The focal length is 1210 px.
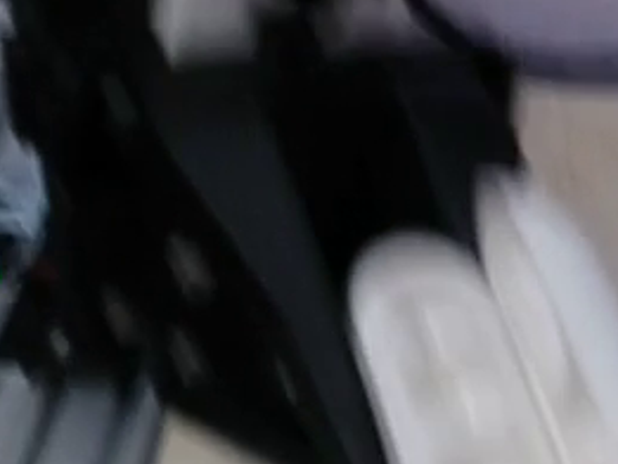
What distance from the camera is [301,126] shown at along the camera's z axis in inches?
9.04

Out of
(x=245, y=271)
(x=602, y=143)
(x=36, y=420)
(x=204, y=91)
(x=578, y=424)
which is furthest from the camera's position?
(x=602, y=143)

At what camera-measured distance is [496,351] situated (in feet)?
0.612

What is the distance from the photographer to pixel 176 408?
0.787 feet

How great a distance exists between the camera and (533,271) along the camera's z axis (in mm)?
181

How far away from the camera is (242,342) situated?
223 mm

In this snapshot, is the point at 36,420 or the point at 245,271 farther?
the point at 36,420

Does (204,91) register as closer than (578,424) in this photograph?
No

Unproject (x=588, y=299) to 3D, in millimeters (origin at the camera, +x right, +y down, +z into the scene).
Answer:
(41, 10, 176)

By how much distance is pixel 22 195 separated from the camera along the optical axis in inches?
24.83

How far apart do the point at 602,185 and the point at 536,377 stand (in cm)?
47.1

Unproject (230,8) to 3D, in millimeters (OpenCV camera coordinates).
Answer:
(-16, -45, 241)

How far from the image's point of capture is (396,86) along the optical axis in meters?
0.233

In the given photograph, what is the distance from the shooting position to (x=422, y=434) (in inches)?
6.95

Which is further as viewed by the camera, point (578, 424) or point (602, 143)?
point (602, 143)

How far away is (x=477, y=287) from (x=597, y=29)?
578 millimetres

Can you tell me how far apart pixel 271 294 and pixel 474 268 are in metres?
0.034

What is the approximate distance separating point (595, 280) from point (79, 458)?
34.5cm

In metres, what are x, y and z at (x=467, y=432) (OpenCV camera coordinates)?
(0.023, 0.030, 0.177)

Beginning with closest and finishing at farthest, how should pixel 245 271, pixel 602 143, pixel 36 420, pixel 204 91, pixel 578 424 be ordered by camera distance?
pixel 578 424 < pixel 245 271 < pixel 204 91 < pixel 36 420 < pixel 602 143

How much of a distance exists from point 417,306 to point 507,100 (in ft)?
0.273

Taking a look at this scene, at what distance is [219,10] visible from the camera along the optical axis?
24.1 centimetres
